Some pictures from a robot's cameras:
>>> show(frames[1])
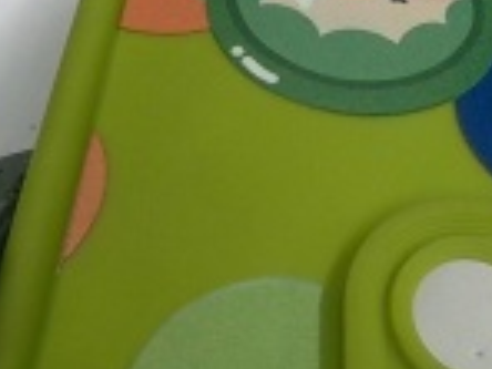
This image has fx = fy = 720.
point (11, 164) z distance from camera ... 8.5 cm
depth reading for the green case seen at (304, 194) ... 7.6 cm
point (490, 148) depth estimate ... 8.0 cm
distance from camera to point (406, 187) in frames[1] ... 7.7 cm
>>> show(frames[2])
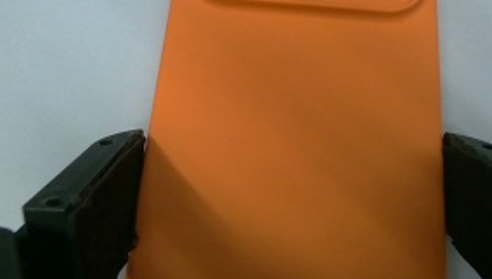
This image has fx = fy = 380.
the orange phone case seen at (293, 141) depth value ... 8.4 cm
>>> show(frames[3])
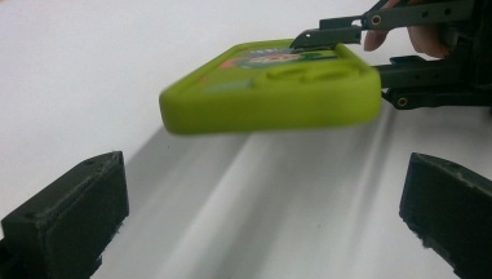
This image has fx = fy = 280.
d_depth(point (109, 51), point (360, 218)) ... 5.6 cm
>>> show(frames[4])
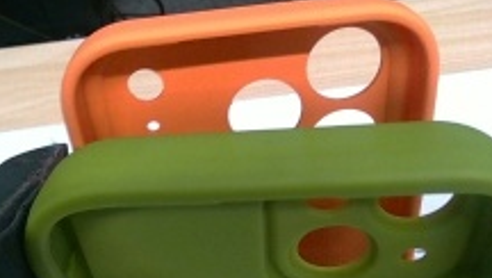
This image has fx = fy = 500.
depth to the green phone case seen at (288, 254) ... 8.4 cm
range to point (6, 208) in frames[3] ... 17.5 cm
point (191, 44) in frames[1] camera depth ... 8.7 cm
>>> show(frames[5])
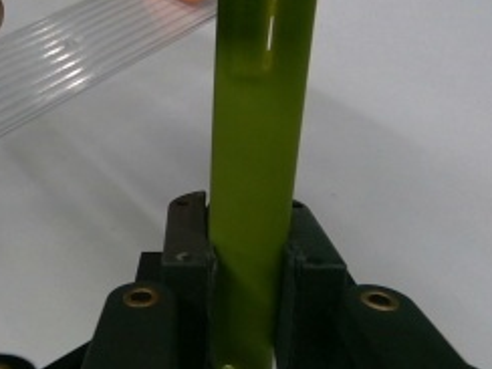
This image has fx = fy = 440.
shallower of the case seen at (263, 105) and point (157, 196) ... the case seen at (263, 105)
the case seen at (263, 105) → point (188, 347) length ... 4.2 cm
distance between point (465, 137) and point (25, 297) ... 23.1 cm
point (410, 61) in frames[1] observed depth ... 8.6 cm
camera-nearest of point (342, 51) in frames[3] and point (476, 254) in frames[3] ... point (476, 254) in frames[3]
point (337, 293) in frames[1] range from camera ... 7.1 cm
